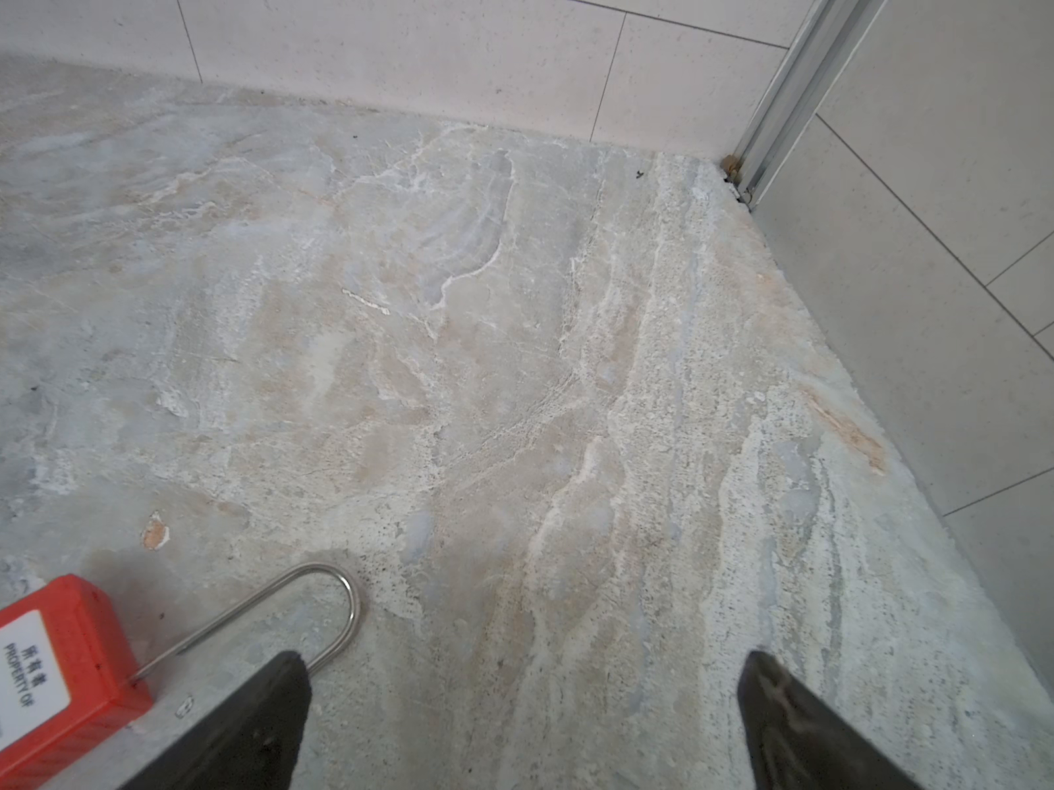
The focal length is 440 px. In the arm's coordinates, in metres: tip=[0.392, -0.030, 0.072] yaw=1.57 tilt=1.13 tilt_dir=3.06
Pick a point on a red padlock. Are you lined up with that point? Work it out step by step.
Red padlock: pixel (18, 676)
Going straight down, the gripper lands at: (475, 717)
Gap right in the picture ≈ -0.122 m
Gap up in the picture ≈ 0.006 m
Picture right, in the arm's axes = (cos(yaw), sin(yaw)) = (cos(1.57), sin(1.57)) = (0.001, 1.000)
Picture up, in the arm's axes = (-sin(yaw), cos(yaw)) = (-1.000, 0.001)
Move = gap right * picture right + gap up * picture up = -0.122 * (0.001, 1.000) + 0.006 * (-1.000, 0.001) = (-0.006, -0.122) m
Target = tip + move = (0.392, -0.030) + (-0.006, -0.122) = (0.386, -0.152) m
Distance to move = sqrt((-0.006)^2 + (-0.122)^2) = 0.122 m
Lined up (within 0.02 m)? 0.122 >= 0.02, so no
